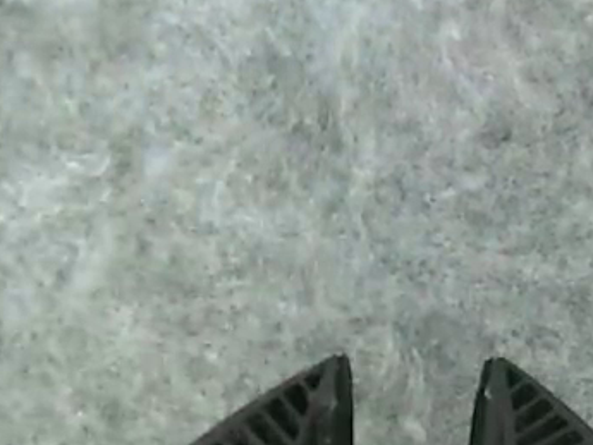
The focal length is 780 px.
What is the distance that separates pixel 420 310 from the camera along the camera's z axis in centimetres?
14.3

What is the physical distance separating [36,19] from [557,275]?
10.7cm

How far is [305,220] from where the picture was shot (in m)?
0.144

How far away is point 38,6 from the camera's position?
0.148 meters

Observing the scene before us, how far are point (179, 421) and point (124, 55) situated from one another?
0.218 feet

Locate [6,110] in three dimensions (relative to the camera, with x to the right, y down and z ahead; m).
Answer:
(-0.050, -0.019, 0.144)

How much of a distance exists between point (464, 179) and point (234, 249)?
0.149ft

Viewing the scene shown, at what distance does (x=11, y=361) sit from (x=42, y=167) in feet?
0.111

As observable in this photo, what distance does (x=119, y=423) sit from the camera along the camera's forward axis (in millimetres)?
137

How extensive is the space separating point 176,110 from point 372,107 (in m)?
0.036

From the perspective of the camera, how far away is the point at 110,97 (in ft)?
0.478

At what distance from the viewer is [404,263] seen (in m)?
0.144

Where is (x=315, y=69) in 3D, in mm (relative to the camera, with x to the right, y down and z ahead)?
(4, -29, 149)

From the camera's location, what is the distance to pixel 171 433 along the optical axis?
0.137m

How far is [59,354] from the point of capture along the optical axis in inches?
5.44

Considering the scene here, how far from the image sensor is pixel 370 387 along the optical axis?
140 millimetres

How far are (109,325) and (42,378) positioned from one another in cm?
1.4

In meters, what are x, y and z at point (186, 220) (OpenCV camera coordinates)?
(-0.020, 0.000, 0.143)
